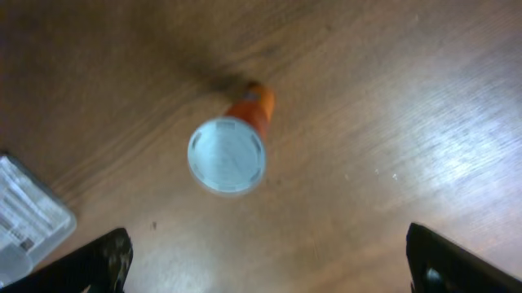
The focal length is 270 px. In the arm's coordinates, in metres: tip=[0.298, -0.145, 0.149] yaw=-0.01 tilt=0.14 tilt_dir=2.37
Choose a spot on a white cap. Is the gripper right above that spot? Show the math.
White cap: at (227, 154)
Spot straight below the gripper: (276, 127)
Error right in the picture ≈ -0.015 m
Error up in the picture ≈ 0.024 m (measured parallel to the ground, though from here the point appears below the landing spot)
Picture right, in the arm's axes = (cos(yaw), sin(yaw)) = (cos(-0.01), sin(-0.01)) = (1.000, -0.010)
Picture up, in the arm's axes = (-sin(yaw), cos(yaw)) = (0.010, 1.000)
Move = error right * picture right + error up * picture up = -0.015 * (1.000, -0.010) + 0.024 * (0.010, 1.000) = (-0.015, 0.024) m
Target = tip + move = (0.298, -0.145) + (-0.015, 0.024) = (0.283, -0.121) m
Distance to move = sqrt((-0.015)^2 + 0.024^2) = 0.028 m
Lined up (within 0.02 m)? 0.028 >= 0.02, so no
